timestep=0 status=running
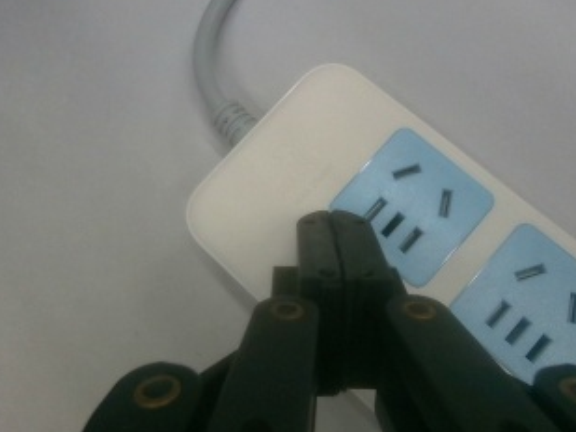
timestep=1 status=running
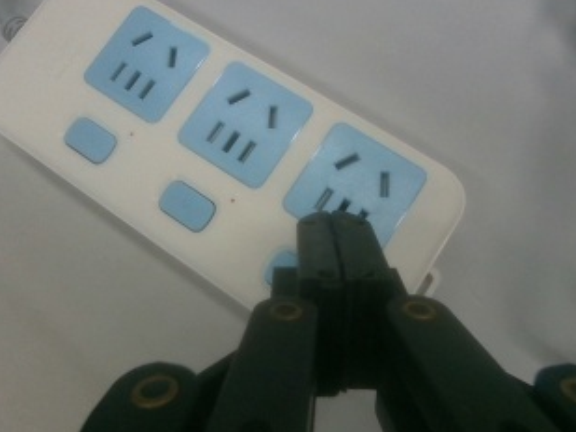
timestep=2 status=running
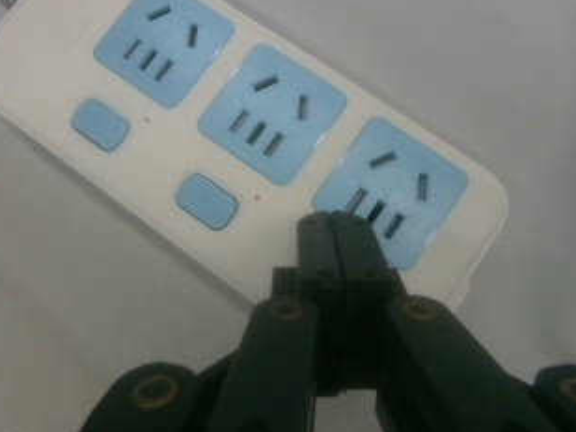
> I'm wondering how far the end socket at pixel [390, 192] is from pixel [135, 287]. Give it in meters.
about 0.096 metres
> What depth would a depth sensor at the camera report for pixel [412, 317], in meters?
about 0.069 metres
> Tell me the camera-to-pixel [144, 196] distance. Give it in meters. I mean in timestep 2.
about 0.121 metres
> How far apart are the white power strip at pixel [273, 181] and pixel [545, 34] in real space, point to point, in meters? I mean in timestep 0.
about 0.120 metres
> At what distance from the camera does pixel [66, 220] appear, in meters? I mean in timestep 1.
about 0.164 metres
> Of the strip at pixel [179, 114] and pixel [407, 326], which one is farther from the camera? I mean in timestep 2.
the strip at pixel [179, 114]
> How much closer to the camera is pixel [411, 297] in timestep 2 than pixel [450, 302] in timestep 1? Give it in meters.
0.072 metres
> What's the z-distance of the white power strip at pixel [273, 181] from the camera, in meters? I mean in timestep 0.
about 0.118 metres
